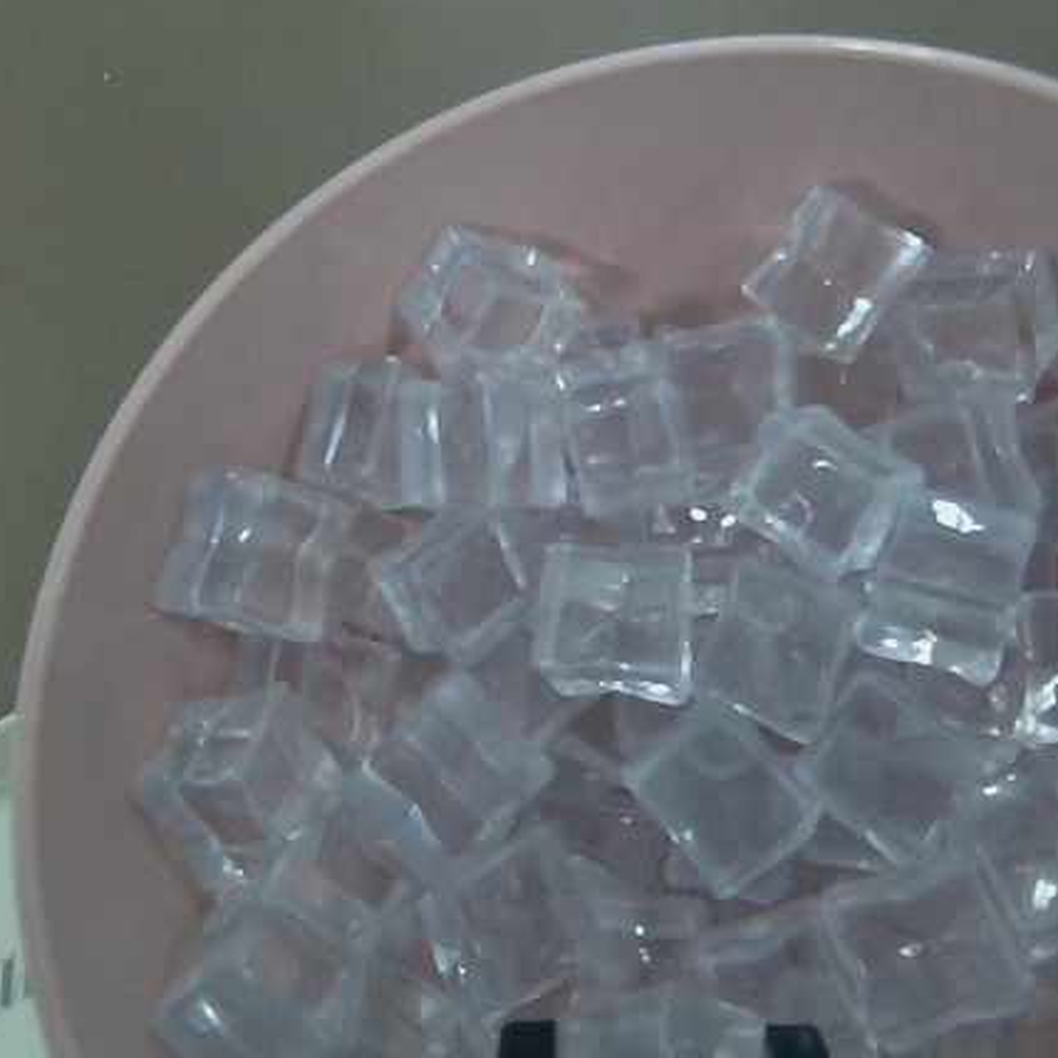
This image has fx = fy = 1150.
[request] Quick check: width of the ice at x=841, y=263 in inches?
[reply] 0.9 inches
[request] i need the depth for the ice at x=841, y=263
Measure in inches.
[reply] 8.0 inches
